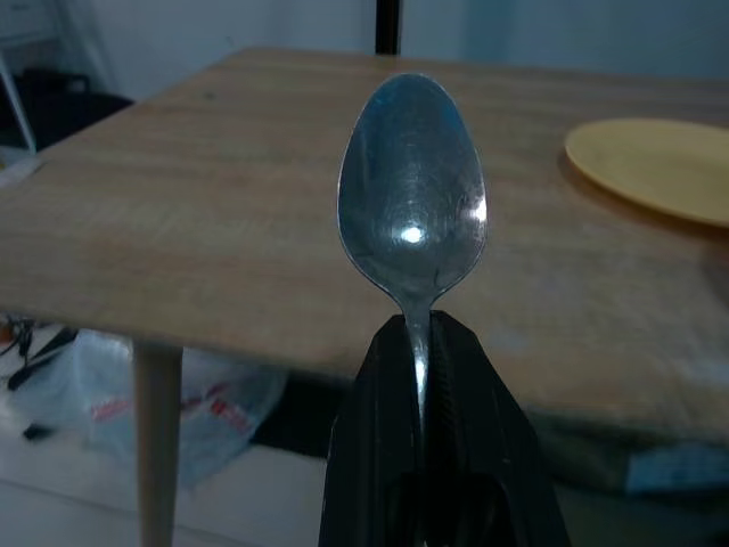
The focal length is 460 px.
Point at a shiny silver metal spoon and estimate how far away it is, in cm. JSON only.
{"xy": [411, 207], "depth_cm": 11.9}
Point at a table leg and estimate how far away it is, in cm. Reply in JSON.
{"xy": [157, 364], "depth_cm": 42.8}
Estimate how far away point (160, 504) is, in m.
0.536
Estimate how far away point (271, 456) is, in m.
0.888
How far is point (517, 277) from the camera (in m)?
0.267
